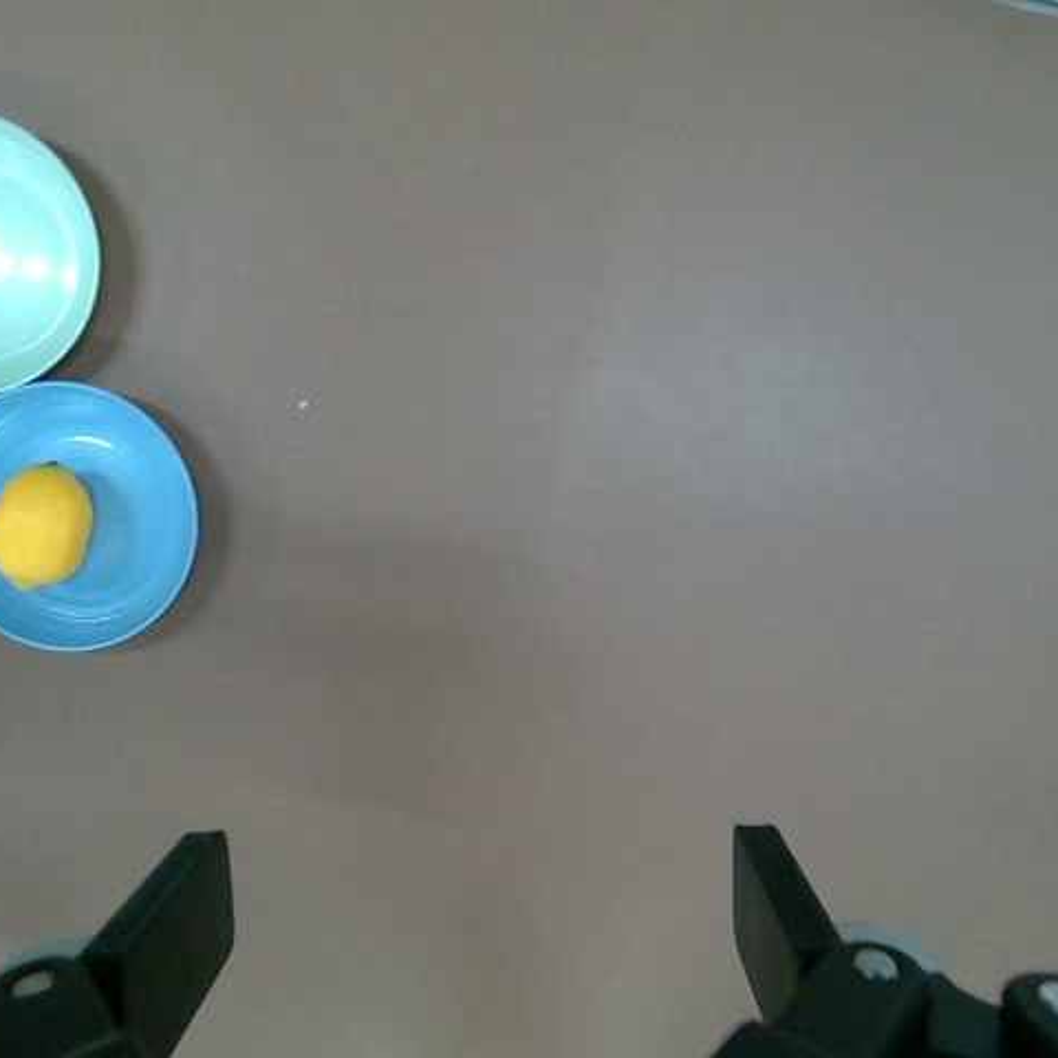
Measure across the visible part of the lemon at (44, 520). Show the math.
True size ≈ 8.9 cm
Edge pixels: (13, 583), (69, 471)
Apparent size = √((69 - 13)² + (583 - 471)²) = 125 px
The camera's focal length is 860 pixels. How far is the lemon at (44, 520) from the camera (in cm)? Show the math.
Distance from the camera = focal length · true size / apparent size = 860 · 8.9 / 125 = 61.2 cm
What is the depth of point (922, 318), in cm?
62.2
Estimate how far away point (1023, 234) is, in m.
0.614
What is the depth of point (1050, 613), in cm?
64.3
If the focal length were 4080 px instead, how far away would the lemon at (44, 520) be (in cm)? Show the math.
Distance from the camera = focal length · true size / apparent size = 4080 · 8.9 / 125 = 290.5 cm
